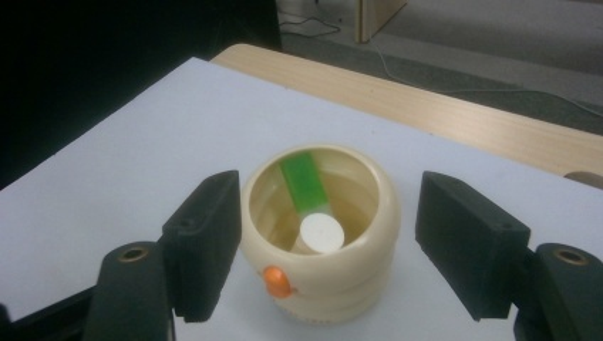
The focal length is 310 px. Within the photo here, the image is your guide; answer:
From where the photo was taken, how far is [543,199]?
0.272 meters

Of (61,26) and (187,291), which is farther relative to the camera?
(61,26)

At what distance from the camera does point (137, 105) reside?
447 millimetres

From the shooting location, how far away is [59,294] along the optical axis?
10.72 inches

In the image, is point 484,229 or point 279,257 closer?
point 484,229

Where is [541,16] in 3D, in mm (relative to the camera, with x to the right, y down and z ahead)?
(1356, -872, 1735)

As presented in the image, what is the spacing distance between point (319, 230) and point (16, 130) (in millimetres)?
882

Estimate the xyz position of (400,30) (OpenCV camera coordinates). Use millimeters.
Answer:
(587, -828, 1820)

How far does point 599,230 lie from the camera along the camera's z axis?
24.9cm

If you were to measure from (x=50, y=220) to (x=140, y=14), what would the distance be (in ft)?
2.656

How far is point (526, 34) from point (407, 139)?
1.835 metres

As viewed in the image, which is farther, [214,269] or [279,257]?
[279,257]

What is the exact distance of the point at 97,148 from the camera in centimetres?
39.7

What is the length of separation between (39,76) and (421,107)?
85.8cm

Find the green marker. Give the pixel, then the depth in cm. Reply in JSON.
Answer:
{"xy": [306, 191], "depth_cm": 20.2}

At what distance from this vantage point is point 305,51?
71.11 inches

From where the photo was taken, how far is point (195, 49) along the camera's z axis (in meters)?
1.138

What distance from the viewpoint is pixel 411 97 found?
1.356ft
